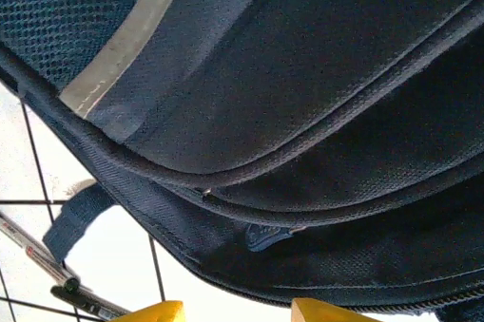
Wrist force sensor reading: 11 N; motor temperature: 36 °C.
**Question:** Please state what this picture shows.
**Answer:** The picture shows a close view of a dark fabric backpack lying on a white tiled floor.

**Question:** Measure the gap from the fingertips to the loose backpack strap seen at <77, 224>. [cm] No need to be exact.
**Answer:** 22 centimeters

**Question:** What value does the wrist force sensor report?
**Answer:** The wrist force sensor reports 11 N.

**Question:** how far do the fingers have to go forward to get to the thin black pen seen at <20, 238>
[cm] No need to be exact.
**Answer:** 19 centimeters

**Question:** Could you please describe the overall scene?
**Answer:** A dark backpack with piped seams, a mesh section and a pale grey strip fills most of the view. It rests on white floor tiles with dark grout lines, and slender pen-like objects lie on the floor at the lower left. The yellow tips of the gripper are visible at the bottom edge.

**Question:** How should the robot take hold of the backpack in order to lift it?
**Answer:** It should grip a sturdy fold or strap of the fabric firmly and lift slowly, avoiding the zipper.

